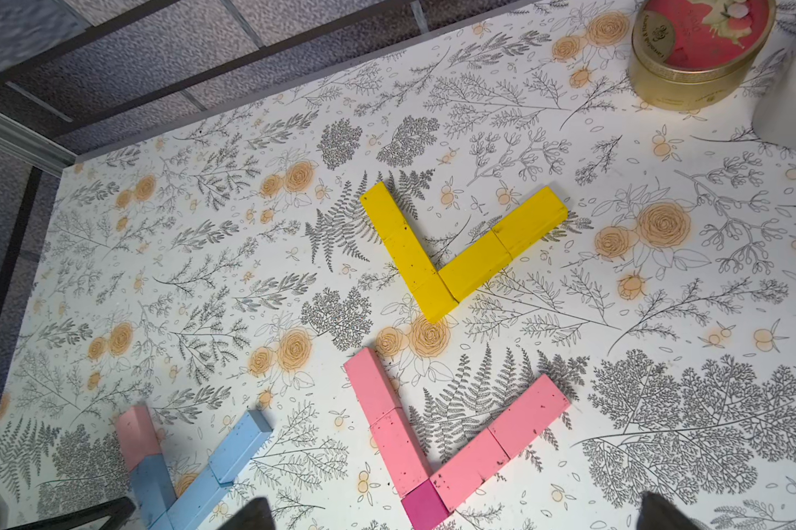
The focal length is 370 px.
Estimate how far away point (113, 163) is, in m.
0.56
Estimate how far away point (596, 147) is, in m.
0.34
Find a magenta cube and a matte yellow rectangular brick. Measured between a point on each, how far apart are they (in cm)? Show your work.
Magenta cube: pixel (426, 510), depth ≈ 29.0 cm
Matte yellow rectangular brick: pixel (539, 215), depth ≈ 32.5 cm
Offset in the image plane ≈ 24.4 cm
Depth offset = 32.5 - 29.0 = 3.5 cm
Total distance = √(offset in the image plane² + depth offset²) = √(24.4² + 3.5²) = 24.6 cm
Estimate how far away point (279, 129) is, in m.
0.47
